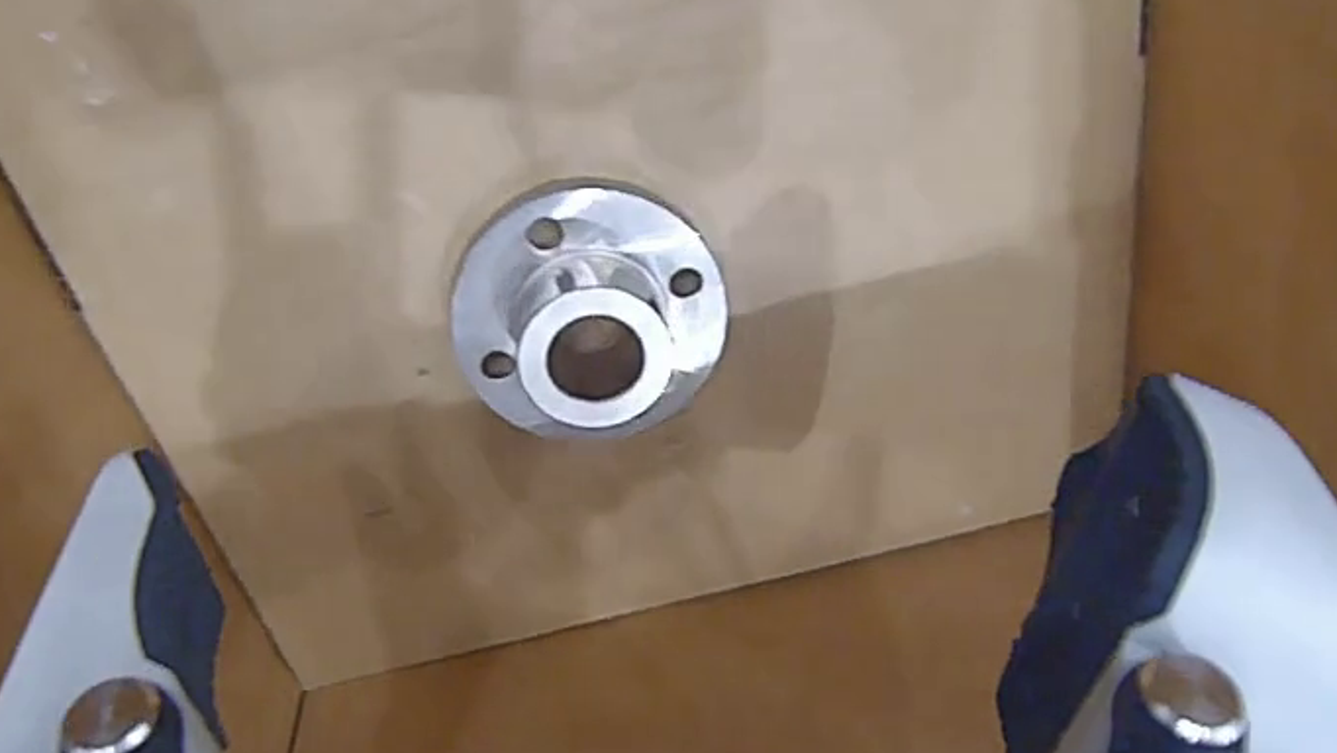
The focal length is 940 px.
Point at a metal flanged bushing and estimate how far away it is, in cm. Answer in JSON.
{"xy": [585, 306], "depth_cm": 17.1}
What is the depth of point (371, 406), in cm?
20.2
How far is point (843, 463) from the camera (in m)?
0.222
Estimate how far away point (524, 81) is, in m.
0.170
